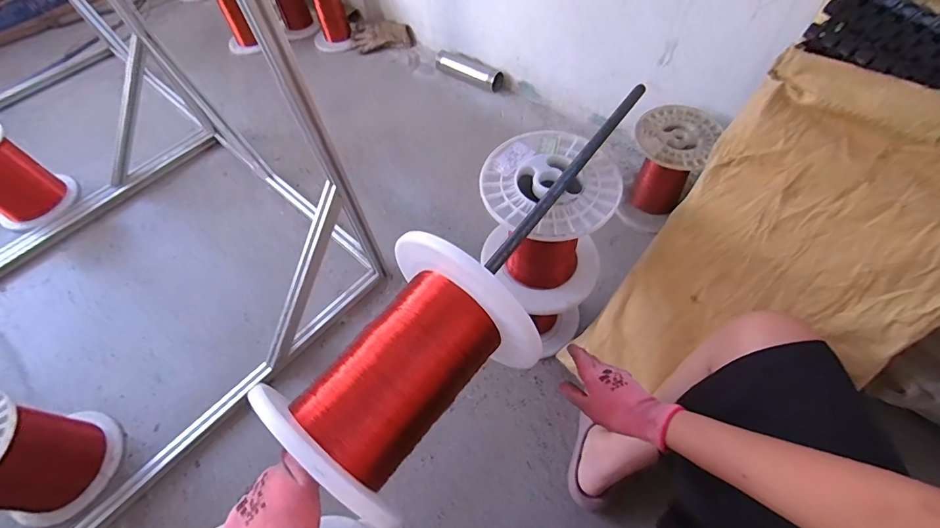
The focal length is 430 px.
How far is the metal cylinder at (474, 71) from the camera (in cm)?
143.5
